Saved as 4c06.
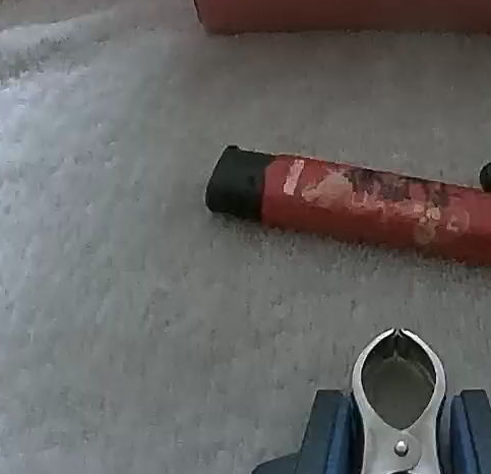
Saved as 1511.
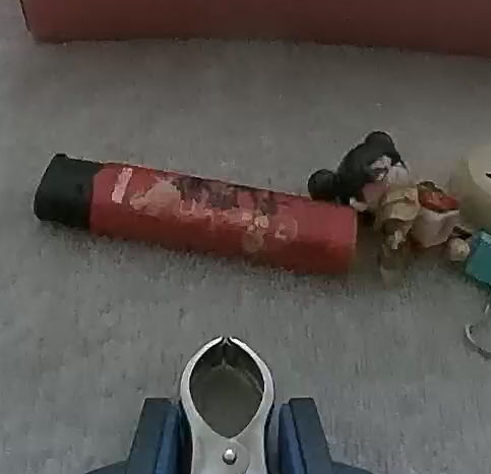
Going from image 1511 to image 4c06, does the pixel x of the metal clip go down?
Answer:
no
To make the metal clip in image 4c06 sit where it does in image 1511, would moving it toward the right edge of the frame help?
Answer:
no
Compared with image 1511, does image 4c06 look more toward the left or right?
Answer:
left
